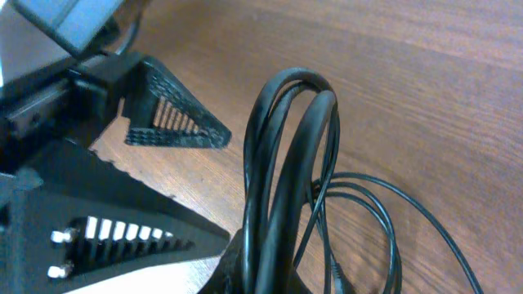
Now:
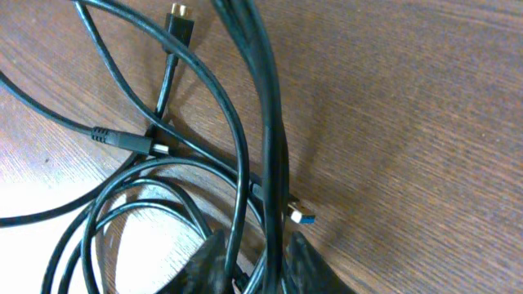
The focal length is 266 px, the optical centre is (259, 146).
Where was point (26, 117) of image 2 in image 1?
[184, 153]
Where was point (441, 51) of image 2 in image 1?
[427, 145]
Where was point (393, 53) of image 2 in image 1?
[406, 143]
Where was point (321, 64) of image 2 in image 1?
[371, 144]
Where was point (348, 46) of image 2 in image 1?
[384, 138]
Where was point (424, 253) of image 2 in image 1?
[419, 231]
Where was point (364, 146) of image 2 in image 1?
[392, 184]
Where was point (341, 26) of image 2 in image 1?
[381, 127]
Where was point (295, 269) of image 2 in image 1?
on the gripper
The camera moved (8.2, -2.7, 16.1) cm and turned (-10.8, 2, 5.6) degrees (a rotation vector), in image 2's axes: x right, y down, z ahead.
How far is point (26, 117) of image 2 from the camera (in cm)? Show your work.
Same point in image 1: (184, 153)
Lens distortion: small
Without the rotation = (184, 153) rotated by (10.8, -2, -5.6) degrees = (172, 110)
Disparity in x = 172 − 26 = 146 px
Pixels from centre = 172 − 259 = -87 px
Depth = (focal length × move right − pixels from centre × move ahead) / disparity = (266 × 8.2 − (-87) × 16.1) / 146 = (2181.2 − (-1400.7)) / 146 = 3581.9 / 146 = 24.5 cm
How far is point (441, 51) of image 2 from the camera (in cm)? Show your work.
Same point in image 1: (427, 145)
Lens distortion: small
Without the rotation = (427, 145) rotated by (10.8, -2, -5.6) degrees = (415, 79)
Disparity in y = 79 − 51 = 28 px
Pixels from centre = 79 − 146 = -67 px
Depth = (focal length × move down − pixels from centre × move ahead) / disparity = (266 × (-2.7) − (-67) × 16.1) / 28 = (-718.2 − (-1078.7)) / 28 = 360.5 / 28 = 12.9 cm
